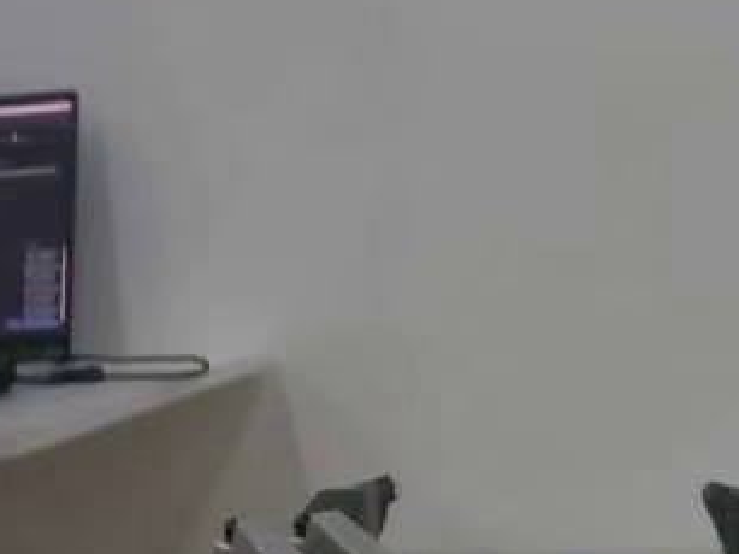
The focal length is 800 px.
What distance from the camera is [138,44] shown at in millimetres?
865

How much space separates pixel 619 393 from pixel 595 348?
48mm

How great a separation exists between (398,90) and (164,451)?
0.428 metres

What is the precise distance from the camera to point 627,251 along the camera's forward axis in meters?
0.710

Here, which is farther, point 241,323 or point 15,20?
point 15,20

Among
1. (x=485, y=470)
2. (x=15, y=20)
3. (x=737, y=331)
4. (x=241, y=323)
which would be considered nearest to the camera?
(x=737, y=331)

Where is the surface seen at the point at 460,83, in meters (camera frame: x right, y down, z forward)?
(0.089, -0.184, 0.762)

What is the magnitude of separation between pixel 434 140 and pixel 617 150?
0.174 meters

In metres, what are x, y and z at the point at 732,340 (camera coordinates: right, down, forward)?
(0.330, 0.057, 0.678)

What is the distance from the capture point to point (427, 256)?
768mm

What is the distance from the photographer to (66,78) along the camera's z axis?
889 mm

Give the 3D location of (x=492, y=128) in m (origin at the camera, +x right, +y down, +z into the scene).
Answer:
(0.118, -0.140, 0.751)

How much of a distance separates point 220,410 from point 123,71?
14.05 inches

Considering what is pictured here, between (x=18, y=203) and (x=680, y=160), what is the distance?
24.84 inches

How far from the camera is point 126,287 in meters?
0.862

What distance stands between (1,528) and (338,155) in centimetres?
52.1

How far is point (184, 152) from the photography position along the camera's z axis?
0.847 meters

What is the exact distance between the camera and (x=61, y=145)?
0.833 m

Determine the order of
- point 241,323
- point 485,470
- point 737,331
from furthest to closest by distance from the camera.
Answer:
point 241,323 > point 485,470 > point 737,331

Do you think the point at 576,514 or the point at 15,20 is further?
the point at 15,20

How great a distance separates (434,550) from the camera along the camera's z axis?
2.490 feet

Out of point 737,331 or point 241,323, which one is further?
point 241,323

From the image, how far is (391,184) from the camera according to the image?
78.0 centimetres
